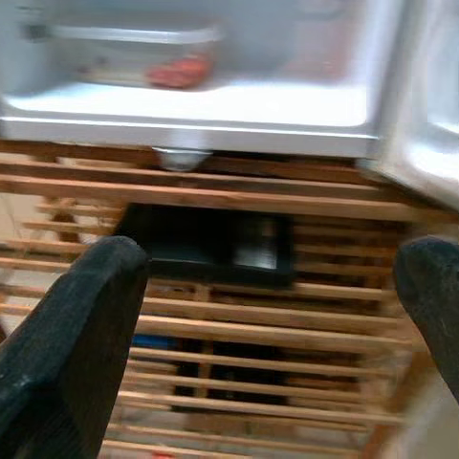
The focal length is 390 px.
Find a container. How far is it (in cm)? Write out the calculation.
Location: (179, 59)
Edges: (59, 43), (216, 54)
Span in the image = √((216 − 59)² + (54 − 43)²) = 157 px
True span ≈ 18.2 cm
Depth = focal length × true span / span in the image = 390 × 18.2 / 157 = 45.2 cm
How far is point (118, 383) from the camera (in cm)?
8.1
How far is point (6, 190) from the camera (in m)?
0.37
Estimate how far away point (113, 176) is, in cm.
37.7
